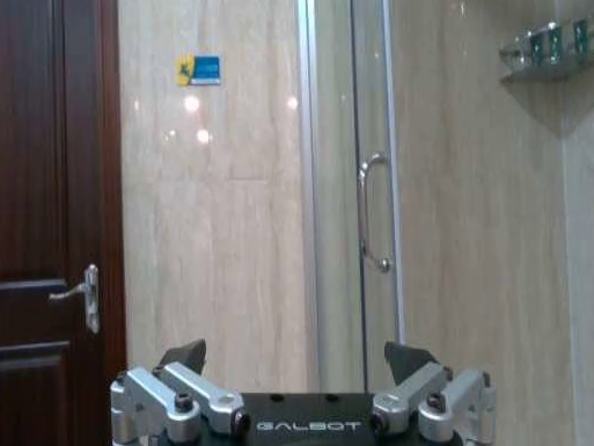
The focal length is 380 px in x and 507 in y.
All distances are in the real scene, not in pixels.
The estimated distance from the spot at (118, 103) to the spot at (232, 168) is 320mm.
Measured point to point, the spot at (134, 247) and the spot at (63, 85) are 419mm apart.
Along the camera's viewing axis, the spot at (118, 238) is 948mm out.
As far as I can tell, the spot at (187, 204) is 1002mm from the camera.
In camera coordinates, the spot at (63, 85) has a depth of 1036mm.
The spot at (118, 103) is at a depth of 965mm.
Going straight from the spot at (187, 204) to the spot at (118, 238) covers 184mm.
